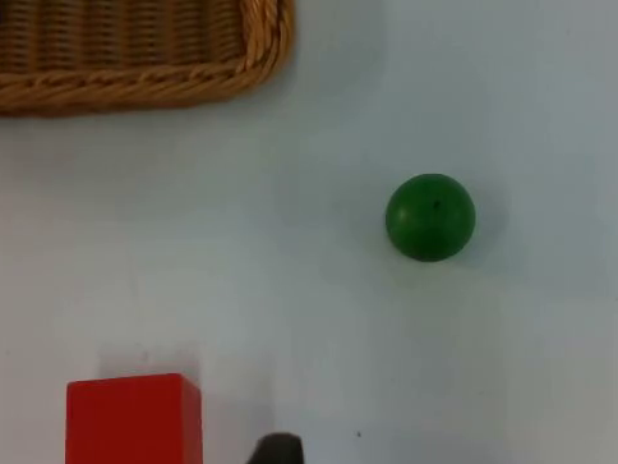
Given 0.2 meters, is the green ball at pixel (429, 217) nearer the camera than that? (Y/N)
N

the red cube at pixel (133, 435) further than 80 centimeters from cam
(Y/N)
N

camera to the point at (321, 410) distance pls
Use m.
Approximately 0.376 meters

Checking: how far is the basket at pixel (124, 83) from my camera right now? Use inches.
Approximately 14.9 inches

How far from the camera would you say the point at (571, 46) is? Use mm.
Approximately 443 millimeters

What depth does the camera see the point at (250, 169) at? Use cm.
Approximately 42.6 centimeters

